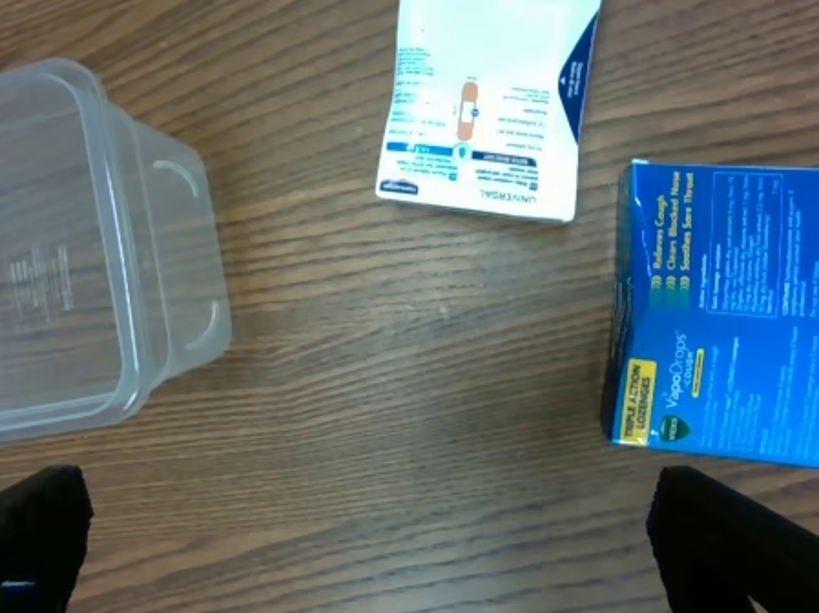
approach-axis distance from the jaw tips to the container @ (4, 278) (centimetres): 23.3
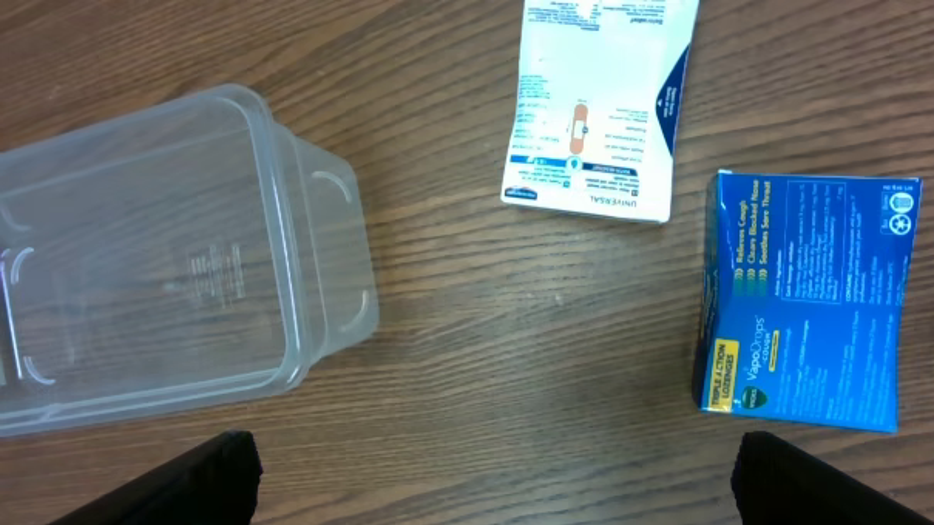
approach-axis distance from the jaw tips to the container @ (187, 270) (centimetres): 23.3
